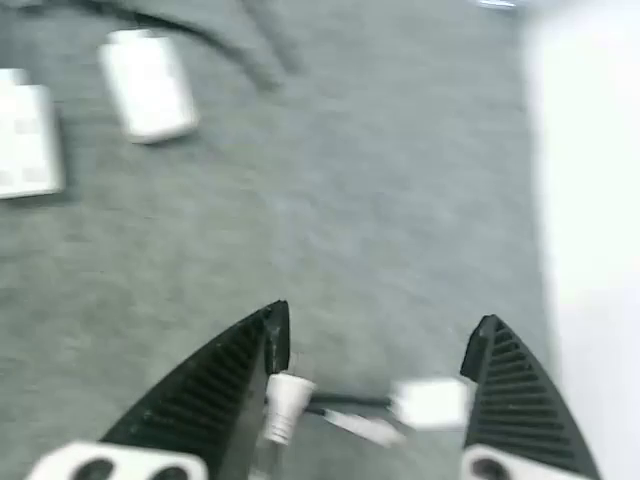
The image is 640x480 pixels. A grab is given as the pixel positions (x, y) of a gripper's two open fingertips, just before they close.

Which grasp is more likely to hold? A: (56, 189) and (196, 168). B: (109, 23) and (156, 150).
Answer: B

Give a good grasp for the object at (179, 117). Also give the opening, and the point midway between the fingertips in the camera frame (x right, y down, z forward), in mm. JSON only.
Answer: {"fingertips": [[96, 99], [191, 77]], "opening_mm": 52, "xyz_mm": [-99, -82, 244]}

